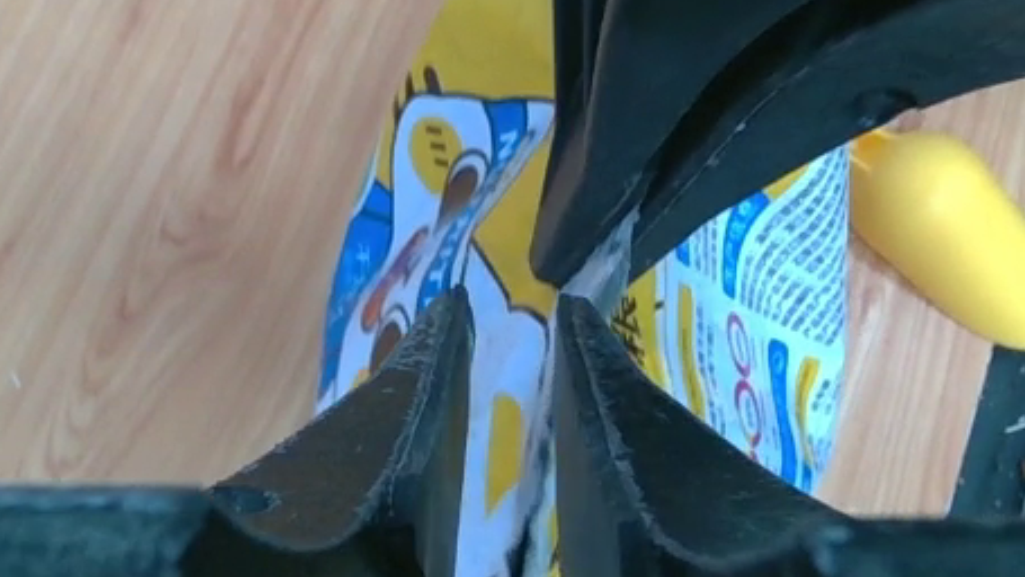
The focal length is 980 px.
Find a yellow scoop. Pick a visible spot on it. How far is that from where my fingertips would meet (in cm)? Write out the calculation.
Where the fingertips would meet: at (511, 313), depth ~ 14.9 cm
Yellow scoop: at (936, 217), depth ~ 41.4 cm
Ahead = object depth - fingertip depth = 41.4 - 14.9 = 26.5 cm
Right of the fingertips ~ 17.9 cm
Down from the fingertips ~ -1.0 cm
Distance = sqrt(ahead**2 + right**2 + down**2) = sqrt(26.5**2 + 17.9**2 + (-1.0)**2) = 32.0 cm
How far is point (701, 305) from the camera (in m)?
0.254
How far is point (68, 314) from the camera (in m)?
0.451
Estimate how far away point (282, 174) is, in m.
0.466
